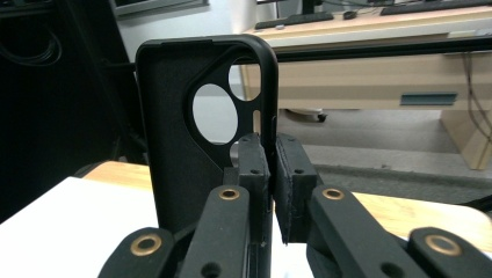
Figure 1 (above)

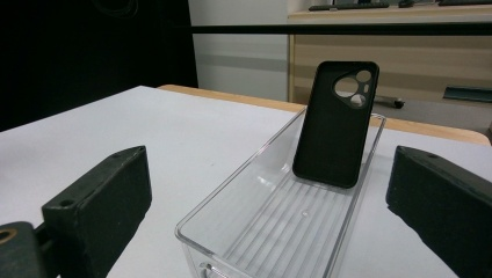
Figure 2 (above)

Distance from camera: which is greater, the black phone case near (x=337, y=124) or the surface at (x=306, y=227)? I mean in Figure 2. The black phone case near (x=337, y=124).
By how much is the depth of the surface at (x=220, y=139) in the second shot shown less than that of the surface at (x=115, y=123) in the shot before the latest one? 1.06 m.
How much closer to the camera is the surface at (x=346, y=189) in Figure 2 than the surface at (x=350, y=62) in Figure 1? 0.92 m.
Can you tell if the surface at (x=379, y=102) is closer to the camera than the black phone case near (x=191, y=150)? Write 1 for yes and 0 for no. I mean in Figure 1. 0
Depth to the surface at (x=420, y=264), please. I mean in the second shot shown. 0.21 m.
